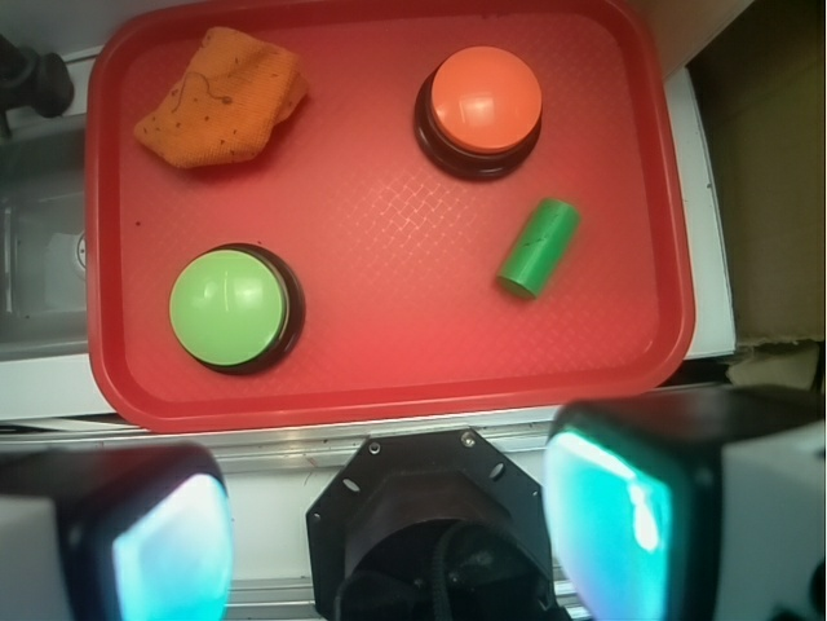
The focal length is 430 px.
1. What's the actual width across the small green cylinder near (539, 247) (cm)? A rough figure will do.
3 cm
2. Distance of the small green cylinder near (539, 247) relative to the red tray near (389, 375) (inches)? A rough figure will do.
5 in
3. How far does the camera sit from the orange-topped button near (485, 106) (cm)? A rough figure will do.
27 cm
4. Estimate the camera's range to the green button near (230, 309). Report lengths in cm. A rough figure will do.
26 cm
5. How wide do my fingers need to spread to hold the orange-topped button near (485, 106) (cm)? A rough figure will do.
7 cm
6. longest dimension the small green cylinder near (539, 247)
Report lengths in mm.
69 mm
